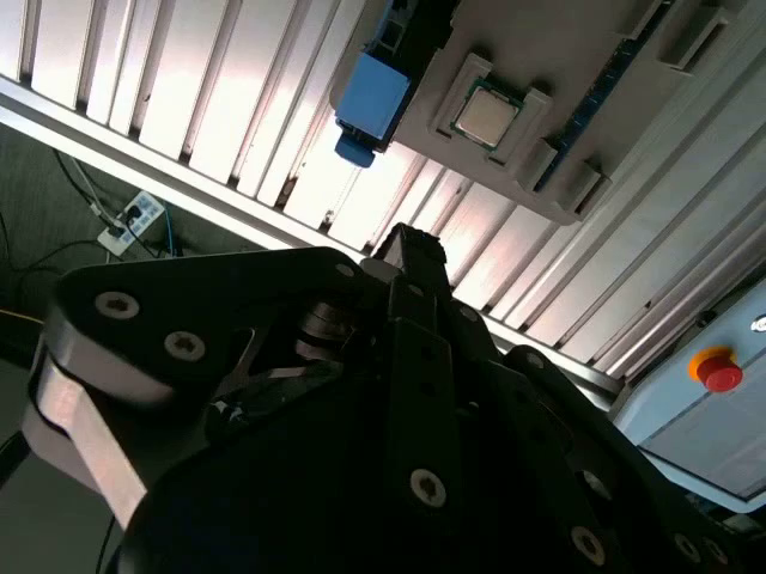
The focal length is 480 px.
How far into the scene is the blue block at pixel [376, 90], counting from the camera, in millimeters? 182 mm
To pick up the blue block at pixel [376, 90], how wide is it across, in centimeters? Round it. 2 cm
